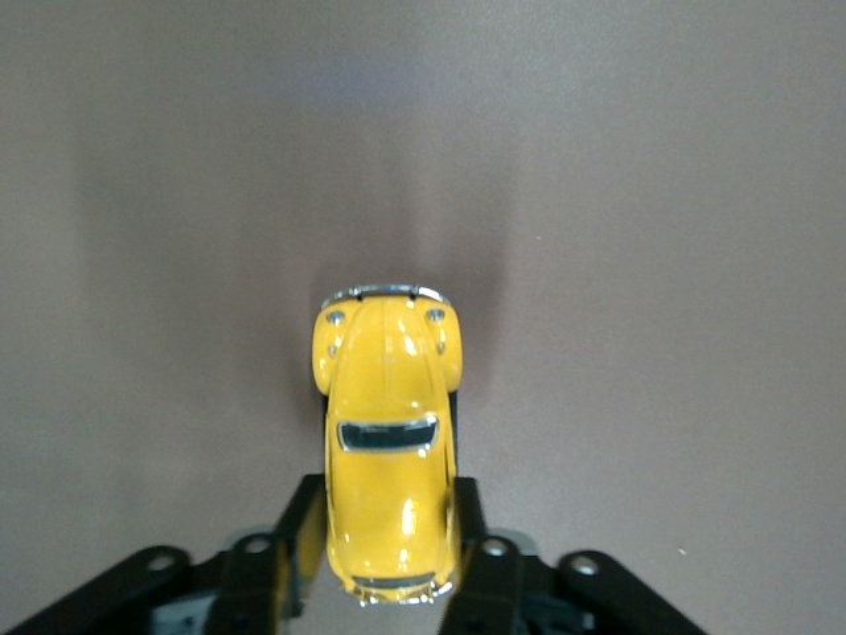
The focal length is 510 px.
1. distance camera the yellow beetle car
Report lengths in mm. Just the number.
141
2. Jaw opening for the yellow beetle car in mm? Just the number.
37
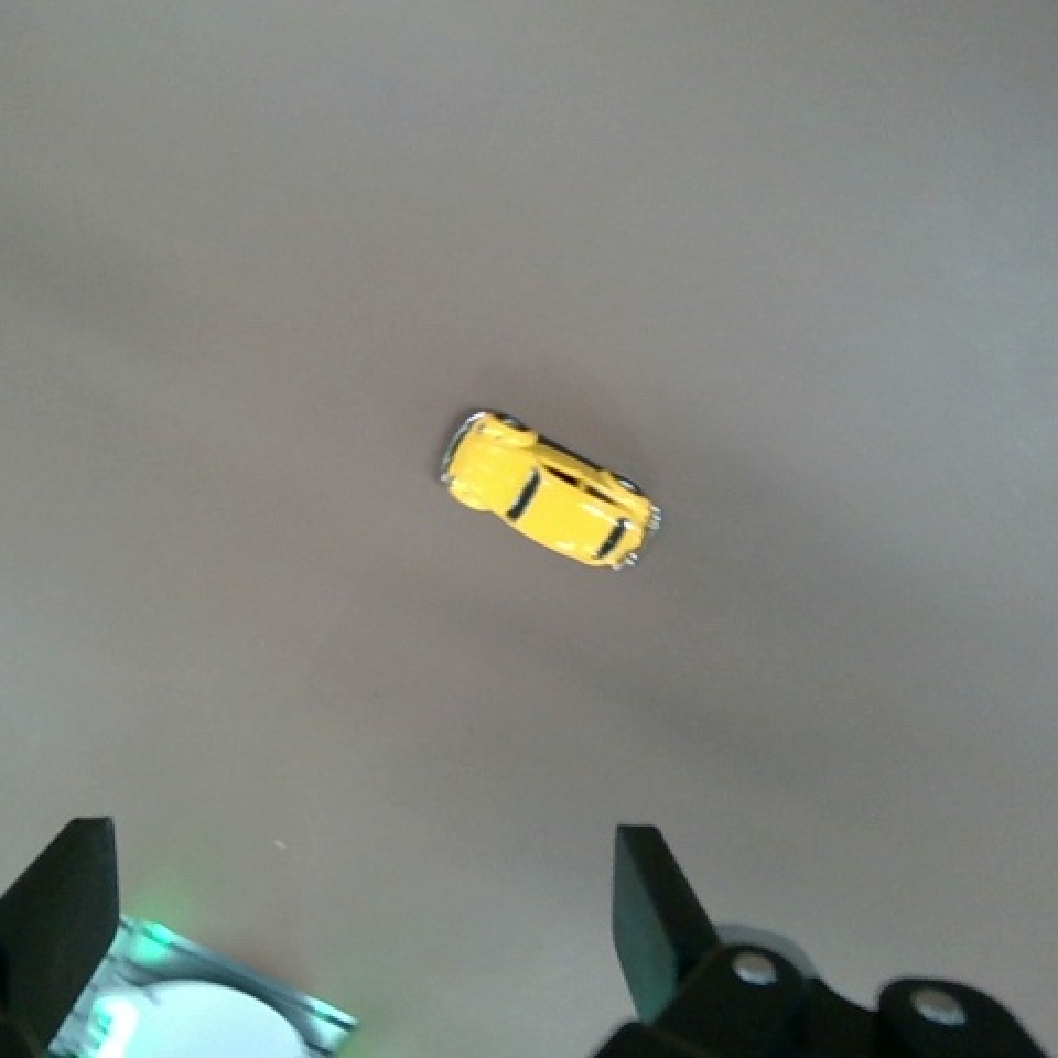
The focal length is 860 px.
3. distance camera the yellow beetle car
Report lengths in mm. Just the number.
411
